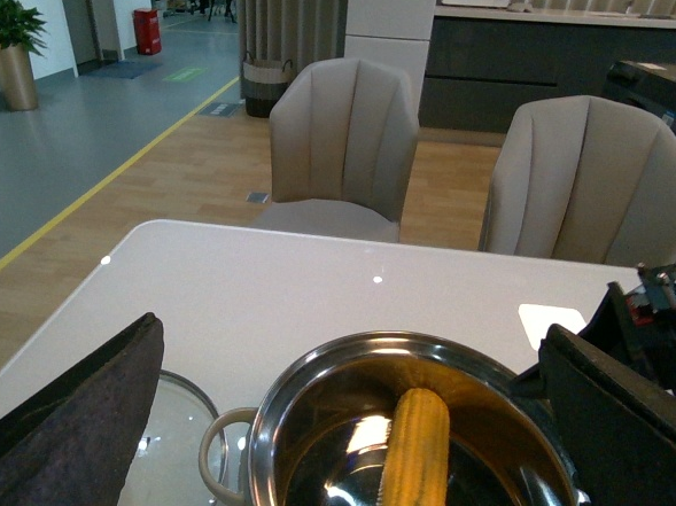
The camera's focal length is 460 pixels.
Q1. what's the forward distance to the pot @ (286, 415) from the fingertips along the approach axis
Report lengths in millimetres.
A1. Approximately 153mm.

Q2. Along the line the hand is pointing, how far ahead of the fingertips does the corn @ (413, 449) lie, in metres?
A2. Looks like 0.139m.

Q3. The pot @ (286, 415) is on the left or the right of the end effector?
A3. Looks like left.

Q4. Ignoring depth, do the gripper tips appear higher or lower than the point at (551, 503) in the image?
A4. In the image, the gripper tips appear higher than the point at (551, 503).

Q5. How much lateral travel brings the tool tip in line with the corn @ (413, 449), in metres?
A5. Best guess: 0.071m to the right.

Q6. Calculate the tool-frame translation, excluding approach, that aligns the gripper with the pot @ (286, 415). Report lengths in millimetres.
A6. Shift 25mm to the left and 218mm down.

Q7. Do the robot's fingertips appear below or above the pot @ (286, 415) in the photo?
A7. In the photo, the robot's fingertips are above the pot @ (286, 415).

